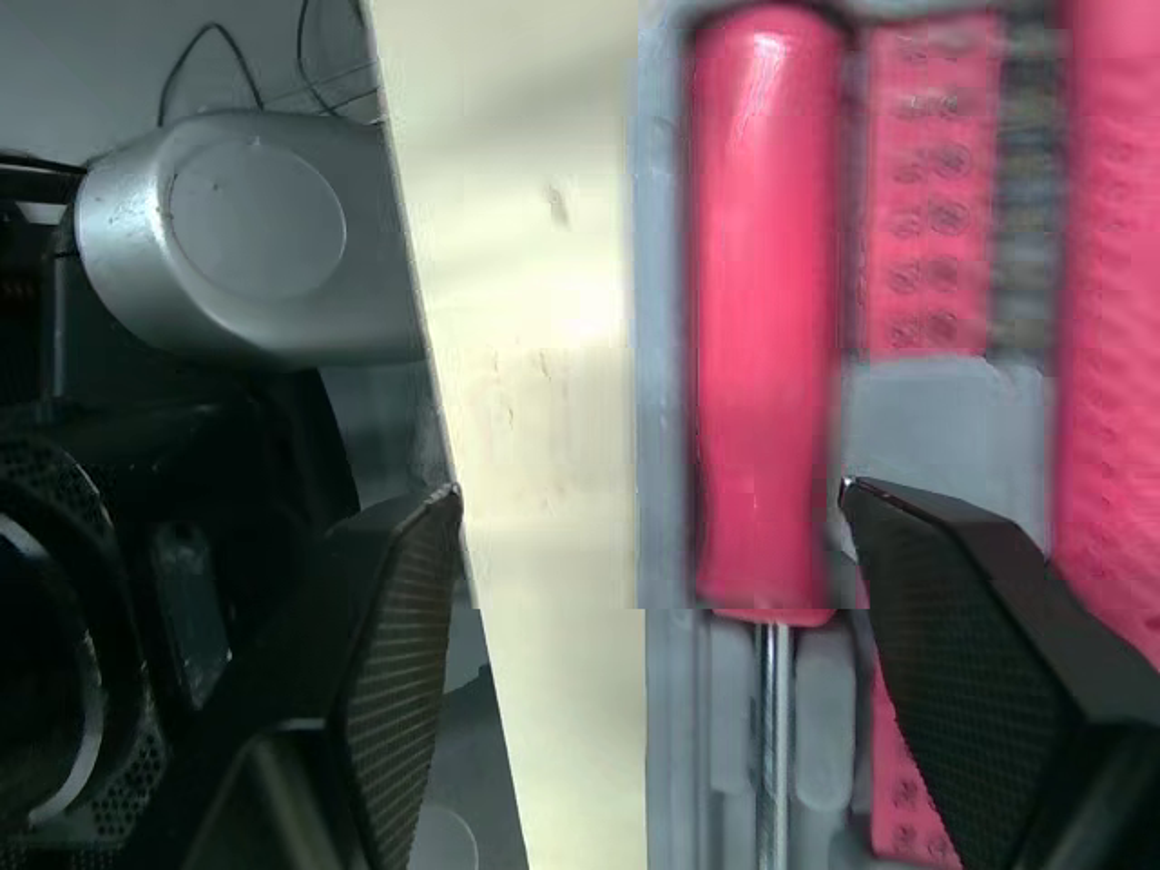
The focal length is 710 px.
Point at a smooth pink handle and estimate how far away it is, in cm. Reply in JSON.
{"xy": [763, 107], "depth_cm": 10.2}
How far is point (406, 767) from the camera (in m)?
0.072
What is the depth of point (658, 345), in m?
0.111
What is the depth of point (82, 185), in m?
0.237
